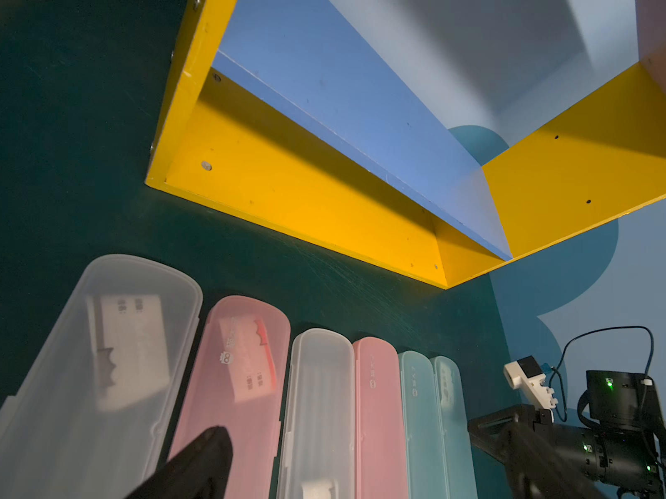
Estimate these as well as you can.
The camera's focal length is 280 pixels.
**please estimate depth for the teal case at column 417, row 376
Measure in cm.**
39.4 centimetres

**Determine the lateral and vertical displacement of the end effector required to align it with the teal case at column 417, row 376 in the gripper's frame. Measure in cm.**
6.8 centimetres to the right, 21.4 centimetres down

